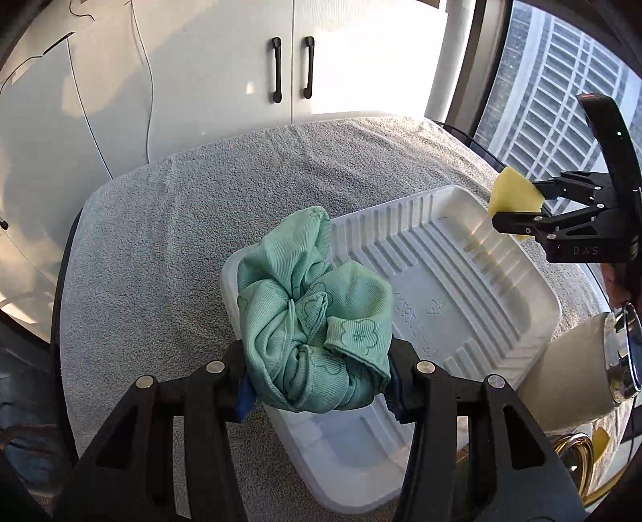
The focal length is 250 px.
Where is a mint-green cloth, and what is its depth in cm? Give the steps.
Pixel: (315, 325)
Edges: (240, 321), (392, 299)
Apparent span = sqrt((392 - 240)^2 + (321 - 299)^2) = 154 px
Actual span: about 5.7 cm
Distance from the camera = focal length * actual span / apparent span = 250 * 5.7 / 154 = 9.3 cm
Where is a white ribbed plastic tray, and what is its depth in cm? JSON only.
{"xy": [476, 308], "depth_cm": 19.1}
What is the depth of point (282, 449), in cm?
12.5
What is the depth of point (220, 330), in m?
0.173
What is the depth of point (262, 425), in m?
0.133
